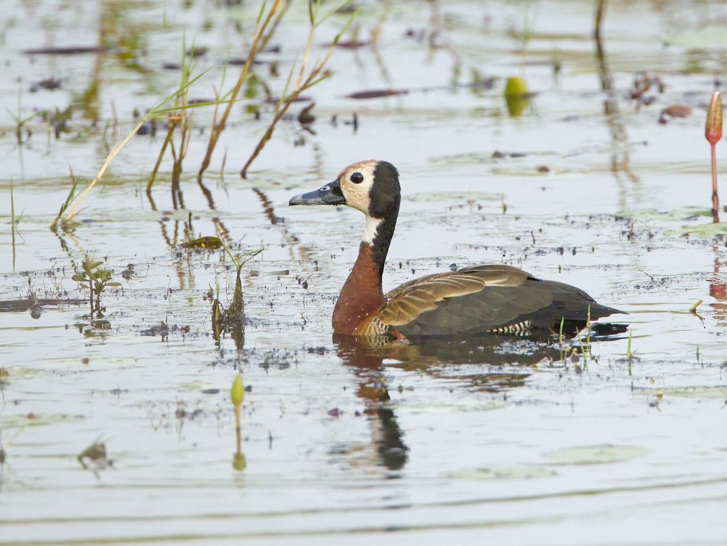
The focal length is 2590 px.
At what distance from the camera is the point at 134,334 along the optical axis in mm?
15000

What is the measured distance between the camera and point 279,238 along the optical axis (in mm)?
20312

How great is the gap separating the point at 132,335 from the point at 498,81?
66.7 feet

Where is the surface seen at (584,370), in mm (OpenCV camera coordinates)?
(1150, 505, 13477)

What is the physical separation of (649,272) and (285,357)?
4.34m

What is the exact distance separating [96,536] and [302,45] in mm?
32328

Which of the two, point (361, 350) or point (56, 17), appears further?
point (56, 17)

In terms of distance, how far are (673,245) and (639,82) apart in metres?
12.7

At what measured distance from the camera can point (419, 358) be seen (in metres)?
14.3

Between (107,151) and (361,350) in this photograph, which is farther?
(107,151)

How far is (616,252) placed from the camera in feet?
61.9

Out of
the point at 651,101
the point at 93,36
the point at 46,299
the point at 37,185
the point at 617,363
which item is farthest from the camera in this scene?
the point at 93,36

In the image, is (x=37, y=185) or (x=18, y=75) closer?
(x=37, y=185)

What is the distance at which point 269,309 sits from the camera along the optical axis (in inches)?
637

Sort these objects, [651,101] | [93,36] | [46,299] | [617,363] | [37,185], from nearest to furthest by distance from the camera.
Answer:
[617,363], [46,299], [37,185], [651,101], [93,36]

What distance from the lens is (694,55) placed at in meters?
39.2

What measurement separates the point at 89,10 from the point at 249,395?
36.0 metres

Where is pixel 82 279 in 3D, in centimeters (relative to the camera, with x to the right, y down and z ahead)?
(-175, 4, 1614)

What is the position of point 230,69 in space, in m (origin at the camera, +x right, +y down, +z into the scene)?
(-1.85, -2.83, 36.12)

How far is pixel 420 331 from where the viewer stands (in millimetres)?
15141

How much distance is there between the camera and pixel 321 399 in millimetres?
12625

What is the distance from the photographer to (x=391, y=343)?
1509 cm

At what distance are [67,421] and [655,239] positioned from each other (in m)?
8.63
